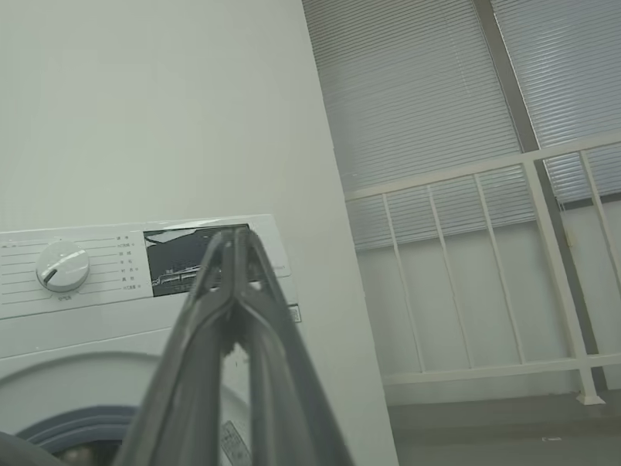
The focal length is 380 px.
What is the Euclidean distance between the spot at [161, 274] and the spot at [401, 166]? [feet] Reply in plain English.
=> Straight line: 5.1 ft.
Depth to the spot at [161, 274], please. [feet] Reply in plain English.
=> Maybe 1.5 ft.
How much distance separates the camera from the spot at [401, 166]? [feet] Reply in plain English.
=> That's 6.1 ft.
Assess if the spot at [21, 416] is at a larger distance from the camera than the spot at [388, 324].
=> No.
